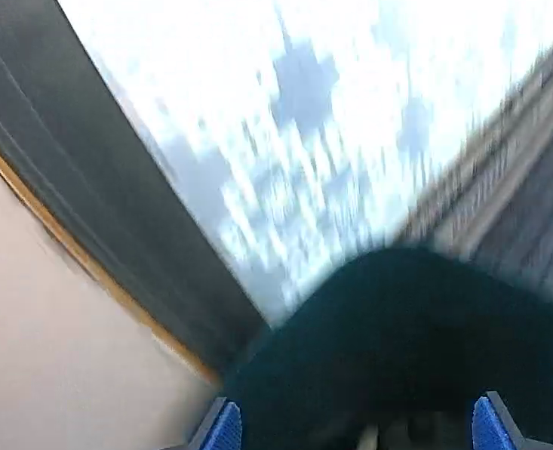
**Question:** How much farther off is pixel <473, 139> than pixel <337, 239>? Tell me briefly.
**Answer:** Roughly 0.118 meters.

**Question:** depth from camera for pixel <170, 173>
Answer in a sentence.
**Answer:** It's roughly 0.265 meters from the lens.

**Question:** How far is pixel <170, 173> away from pixel <337, 239>? Answer in a sentence.
**Answer:** The distance is about 0.191 meters.

**Question:** how far is pixel <232, 343> from pixel <473, 139> in real life
Answer in a sentence.
**Answer:** My estimate is 0.386 meters.

**Question:** Distance, pixel <325, 55> to pixel <1, 128>? Tell me briefly.
**Answer:** approx 0.223 meters

**Question:** Please tell me the depth of pixel <232, 343> as seen from the camera. Answer in a sentence.
**Answer:** It's 0.336 meters away.

**Question:** Report the depth difference of pixel <453, 408> with respect to pixel <325, 55>. Tell me briefly.
**Answer:** 0.117 meters.

**Question:** Depth of pixel <1, 128> from the viewer? Answer in a sentence.
**Answer:** It's about 0.163 meters away.

